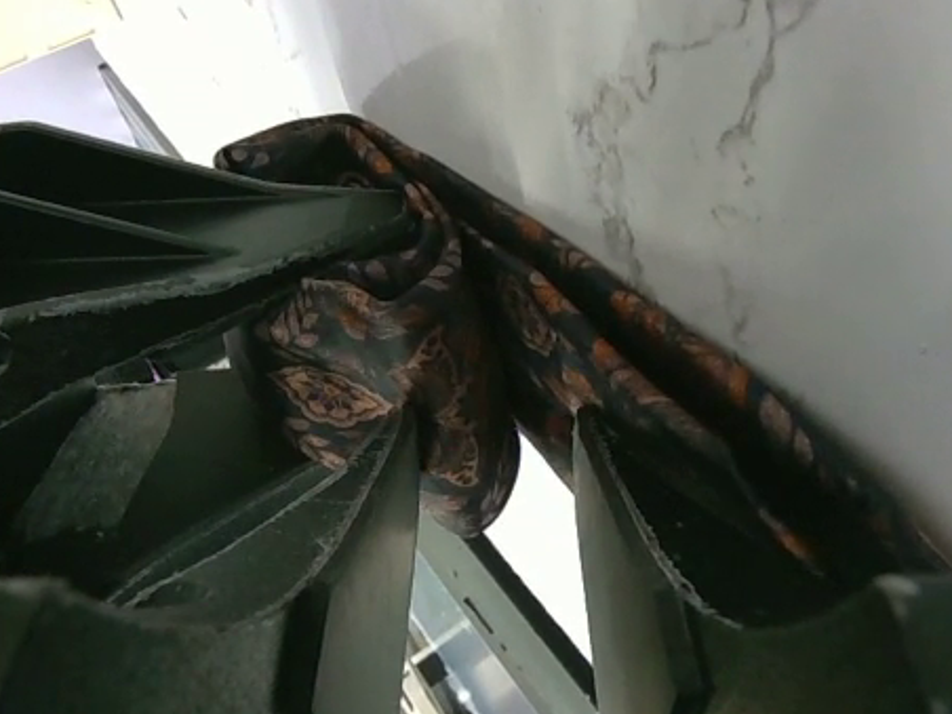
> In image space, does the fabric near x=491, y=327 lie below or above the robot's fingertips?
above
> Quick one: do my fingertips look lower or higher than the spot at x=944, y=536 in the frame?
higher
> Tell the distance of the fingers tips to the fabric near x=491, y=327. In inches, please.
0.8 inches
